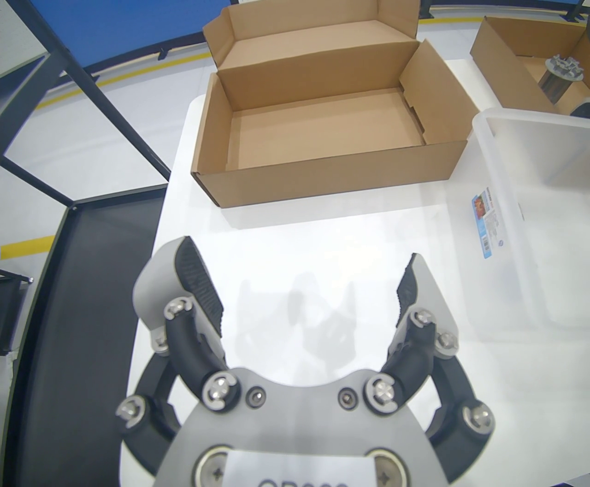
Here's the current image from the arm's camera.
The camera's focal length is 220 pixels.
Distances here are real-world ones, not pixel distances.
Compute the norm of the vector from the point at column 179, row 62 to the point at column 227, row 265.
181.0 centimetres or so.

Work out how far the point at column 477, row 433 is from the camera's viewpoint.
Looks like 5.7 centimetres.

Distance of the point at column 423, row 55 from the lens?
I'd say 29.1 centimetres.

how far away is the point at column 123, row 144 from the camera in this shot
107.5 centimetres.

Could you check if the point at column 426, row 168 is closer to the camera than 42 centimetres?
yes

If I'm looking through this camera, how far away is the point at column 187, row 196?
30.6 centimetres.

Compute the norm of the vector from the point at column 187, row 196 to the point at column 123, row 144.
Around 113.7 centimetres.

